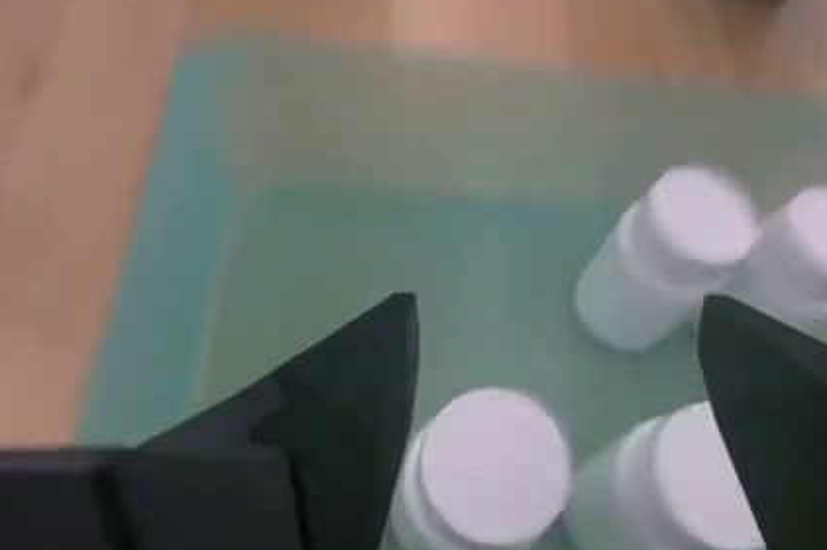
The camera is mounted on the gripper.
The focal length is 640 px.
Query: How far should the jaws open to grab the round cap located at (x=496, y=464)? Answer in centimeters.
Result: It's about 3.5cm across.
